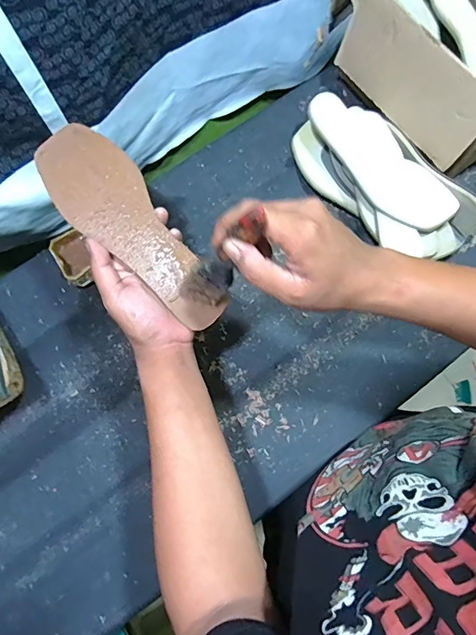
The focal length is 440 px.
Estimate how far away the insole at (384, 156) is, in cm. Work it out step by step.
Edges: (314, 97), (439, 227)
Physical span ≈ 24.3 cm
Span in the image = sqrt((439 - 314)^2 + (227 - 97)^2) = 180 px
Distance from the camera = focal length * physical span / span in the image = 440 * 24.3 / 180 = 59.4 cm
